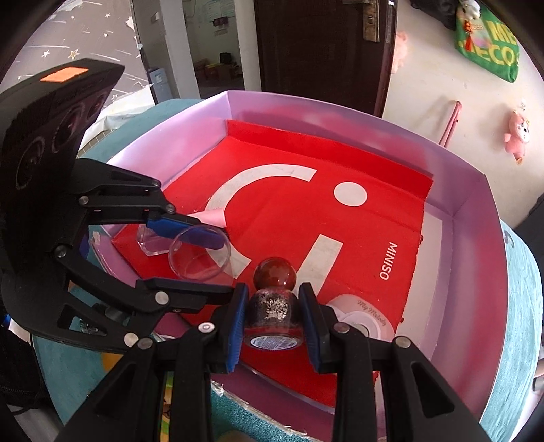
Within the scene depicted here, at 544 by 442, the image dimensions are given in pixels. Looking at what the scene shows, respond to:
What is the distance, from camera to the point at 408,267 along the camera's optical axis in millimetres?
138

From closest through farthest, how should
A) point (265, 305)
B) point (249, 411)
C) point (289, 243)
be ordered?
point (249, 411), point (265, 305), point (289, 243)

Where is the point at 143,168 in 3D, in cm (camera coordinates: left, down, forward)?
(13.7, -7.1, 18.2)

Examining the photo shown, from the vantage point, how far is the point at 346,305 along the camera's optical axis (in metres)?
0.11

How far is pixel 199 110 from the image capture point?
8.05 inches

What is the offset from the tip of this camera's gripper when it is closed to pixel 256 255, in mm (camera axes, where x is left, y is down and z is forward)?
(13, -21, 29)

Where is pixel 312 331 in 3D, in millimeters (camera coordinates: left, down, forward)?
(-17, 41, 81)

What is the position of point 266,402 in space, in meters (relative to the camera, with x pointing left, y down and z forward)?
(0.004, 0.102, 0.098)

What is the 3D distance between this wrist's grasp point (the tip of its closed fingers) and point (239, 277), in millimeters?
32

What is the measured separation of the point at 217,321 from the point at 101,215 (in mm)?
98

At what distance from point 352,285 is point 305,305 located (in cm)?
5.6

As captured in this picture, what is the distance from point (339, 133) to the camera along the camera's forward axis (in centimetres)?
18.7

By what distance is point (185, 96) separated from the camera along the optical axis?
1743 millimetres

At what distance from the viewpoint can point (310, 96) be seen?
33.70 inches

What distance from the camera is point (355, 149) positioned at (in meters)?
0.18

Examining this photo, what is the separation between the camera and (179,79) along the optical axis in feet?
5.08

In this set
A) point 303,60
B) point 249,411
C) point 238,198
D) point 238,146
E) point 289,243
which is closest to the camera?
point 249,411

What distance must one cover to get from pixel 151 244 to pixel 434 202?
0.27m

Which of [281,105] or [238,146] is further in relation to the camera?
[238,146]

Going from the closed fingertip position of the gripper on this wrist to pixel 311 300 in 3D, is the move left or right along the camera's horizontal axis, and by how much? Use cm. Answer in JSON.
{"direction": "right", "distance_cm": 1.9}

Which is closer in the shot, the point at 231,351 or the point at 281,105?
the point at 231,351

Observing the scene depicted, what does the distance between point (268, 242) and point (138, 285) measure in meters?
0.10

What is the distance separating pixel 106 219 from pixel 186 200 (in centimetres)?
10.1

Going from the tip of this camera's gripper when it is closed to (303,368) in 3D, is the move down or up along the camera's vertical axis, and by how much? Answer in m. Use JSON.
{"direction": "down", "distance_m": 0.044}

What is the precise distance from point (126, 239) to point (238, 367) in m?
0.16

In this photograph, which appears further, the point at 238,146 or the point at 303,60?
the point at 303,60

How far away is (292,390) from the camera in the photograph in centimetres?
10.1
